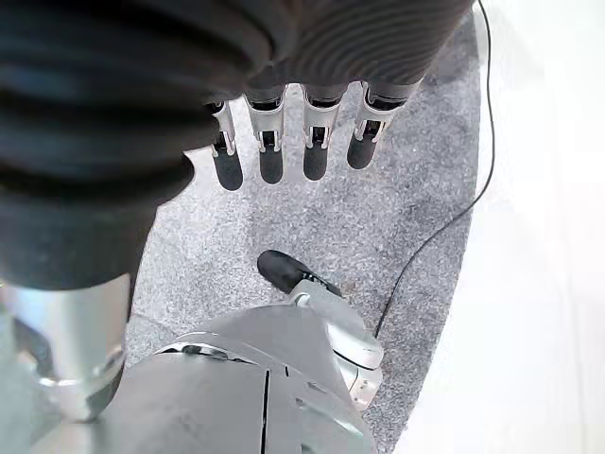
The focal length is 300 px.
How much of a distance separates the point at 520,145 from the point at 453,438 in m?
0.655

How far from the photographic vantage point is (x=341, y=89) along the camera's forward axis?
127 mm

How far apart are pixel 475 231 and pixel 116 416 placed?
0.731 meters

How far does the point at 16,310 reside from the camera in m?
0.050

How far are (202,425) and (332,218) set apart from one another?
0.598 m

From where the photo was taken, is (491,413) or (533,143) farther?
(533,143)

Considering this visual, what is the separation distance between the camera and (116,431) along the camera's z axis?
81 mm

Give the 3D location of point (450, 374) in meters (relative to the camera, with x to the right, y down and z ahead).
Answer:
(0.322, 0.261, 0.599)

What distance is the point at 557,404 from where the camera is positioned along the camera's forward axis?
23.01 inches

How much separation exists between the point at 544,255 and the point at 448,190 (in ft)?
0.793

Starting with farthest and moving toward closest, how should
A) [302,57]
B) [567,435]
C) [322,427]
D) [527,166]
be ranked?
[527,166]
[567,435]
[322,427]
[302,57]

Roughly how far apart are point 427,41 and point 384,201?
617 millimetres

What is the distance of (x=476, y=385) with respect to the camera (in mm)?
595

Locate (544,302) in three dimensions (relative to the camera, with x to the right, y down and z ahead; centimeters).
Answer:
(52.9, 12.2, 62.0)

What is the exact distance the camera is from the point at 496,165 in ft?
2.241

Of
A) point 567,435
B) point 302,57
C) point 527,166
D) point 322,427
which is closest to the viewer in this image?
point 302,57

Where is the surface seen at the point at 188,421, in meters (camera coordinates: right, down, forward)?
(-0.030, 0.054, 0.090)

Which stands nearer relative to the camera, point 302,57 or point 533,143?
point 302,57

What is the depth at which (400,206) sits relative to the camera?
66.5 centimetres

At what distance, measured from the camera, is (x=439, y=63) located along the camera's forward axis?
2.458 ft

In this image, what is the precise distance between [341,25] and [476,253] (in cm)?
69.7

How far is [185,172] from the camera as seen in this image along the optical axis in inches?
2.42

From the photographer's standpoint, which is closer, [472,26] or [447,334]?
[447,334]
